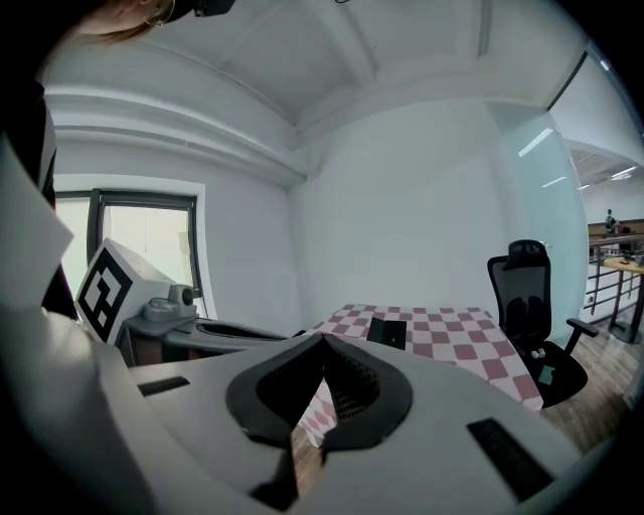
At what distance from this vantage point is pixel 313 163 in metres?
1.66

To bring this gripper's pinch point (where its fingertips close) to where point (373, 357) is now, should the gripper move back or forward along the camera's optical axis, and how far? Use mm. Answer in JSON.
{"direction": "back", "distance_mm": 40}

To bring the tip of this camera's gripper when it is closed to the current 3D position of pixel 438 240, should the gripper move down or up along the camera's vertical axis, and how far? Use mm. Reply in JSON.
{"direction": "up", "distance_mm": 188}

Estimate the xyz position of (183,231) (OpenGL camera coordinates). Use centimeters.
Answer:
(-130.4, 23.5, -111.0)

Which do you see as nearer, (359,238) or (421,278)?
(421,278)

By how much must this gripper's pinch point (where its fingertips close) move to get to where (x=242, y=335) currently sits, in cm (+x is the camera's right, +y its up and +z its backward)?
(-7.7, -2.7, -2.8)

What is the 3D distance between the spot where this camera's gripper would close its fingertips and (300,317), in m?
2.00

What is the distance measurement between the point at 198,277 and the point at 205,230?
18.19 inches

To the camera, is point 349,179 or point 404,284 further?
point 349,179

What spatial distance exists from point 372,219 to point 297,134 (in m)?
1.70

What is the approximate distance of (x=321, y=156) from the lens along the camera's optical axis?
1.60 meters

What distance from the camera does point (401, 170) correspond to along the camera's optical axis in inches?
46.49

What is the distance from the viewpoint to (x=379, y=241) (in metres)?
1.36

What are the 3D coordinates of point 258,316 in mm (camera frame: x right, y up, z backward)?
(-660, -595, -1400)

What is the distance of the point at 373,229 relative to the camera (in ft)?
4.51

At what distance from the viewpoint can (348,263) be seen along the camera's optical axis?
1.54 m

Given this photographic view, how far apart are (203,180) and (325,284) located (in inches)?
61.60

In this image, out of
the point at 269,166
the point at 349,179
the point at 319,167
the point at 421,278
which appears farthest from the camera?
the point at 319,167

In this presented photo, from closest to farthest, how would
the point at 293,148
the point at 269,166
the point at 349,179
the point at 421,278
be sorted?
1. the point at 421,278
2. the point at 269,166
3. the point at 349,179
4. the point at 293,148

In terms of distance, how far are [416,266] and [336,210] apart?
944 millimetres

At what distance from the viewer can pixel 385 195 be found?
1285 millimetres

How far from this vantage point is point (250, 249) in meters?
1.40

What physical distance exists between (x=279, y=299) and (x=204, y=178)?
55.49 inches

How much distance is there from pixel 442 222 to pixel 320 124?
6.042ft

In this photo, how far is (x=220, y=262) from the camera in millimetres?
1134

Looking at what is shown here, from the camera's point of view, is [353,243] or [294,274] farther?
[294,274]

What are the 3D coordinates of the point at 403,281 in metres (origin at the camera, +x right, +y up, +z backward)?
(0.711, -0.217, -1.273)
